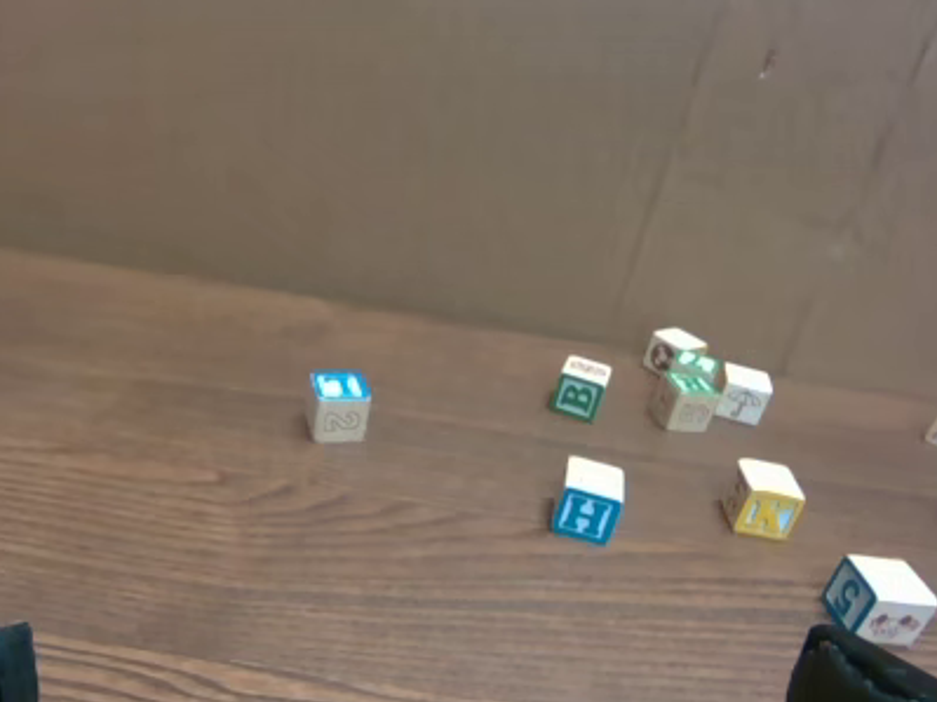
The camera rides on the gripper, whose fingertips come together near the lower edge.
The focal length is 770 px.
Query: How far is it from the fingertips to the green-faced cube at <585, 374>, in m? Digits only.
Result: 0.430
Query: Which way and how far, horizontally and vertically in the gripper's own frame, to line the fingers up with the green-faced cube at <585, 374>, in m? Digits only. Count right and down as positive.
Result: (0.133, 0.134)
